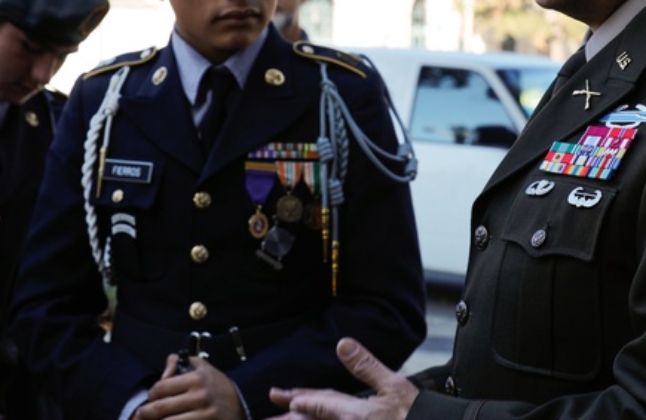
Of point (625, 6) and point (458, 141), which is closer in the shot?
point (625, 6)

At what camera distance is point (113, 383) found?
261 centimetres

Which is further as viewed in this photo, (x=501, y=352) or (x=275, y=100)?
(x=275, y=100)

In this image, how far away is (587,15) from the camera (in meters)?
1.99

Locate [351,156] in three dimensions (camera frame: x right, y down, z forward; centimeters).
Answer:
(6, -11, 279)

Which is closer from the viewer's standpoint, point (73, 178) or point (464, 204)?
point (73, 178)

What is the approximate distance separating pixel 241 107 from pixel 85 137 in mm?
346

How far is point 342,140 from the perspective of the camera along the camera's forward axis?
2786 millimetres

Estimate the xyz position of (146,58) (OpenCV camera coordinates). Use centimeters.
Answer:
(-38, -33, 294)

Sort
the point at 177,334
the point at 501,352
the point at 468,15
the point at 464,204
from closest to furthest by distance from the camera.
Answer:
the point at 501,352 → the point at 177,334 → the point at 464,204 → the point at 468,15

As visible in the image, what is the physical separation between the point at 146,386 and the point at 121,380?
5 centimetres

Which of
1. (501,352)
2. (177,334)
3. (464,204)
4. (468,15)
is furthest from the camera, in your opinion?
(468,15)

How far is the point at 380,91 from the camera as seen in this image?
2.94 metres

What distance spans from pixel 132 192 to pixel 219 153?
0.19m

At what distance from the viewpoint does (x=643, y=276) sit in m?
1.63

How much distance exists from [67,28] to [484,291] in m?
1.77

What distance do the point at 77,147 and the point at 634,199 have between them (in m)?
1.46

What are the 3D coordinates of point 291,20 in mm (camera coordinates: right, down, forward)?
(-144, -876, 6203)

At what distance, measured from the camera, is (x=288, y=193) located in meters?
2.72

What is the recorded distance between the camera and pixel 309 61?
2899mm

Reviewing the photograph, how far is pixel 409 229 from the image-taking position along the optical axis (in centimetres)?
282

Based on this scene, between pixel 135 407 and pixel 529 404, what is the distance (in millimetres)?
1012

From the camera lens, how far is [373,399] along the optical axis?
1.87m
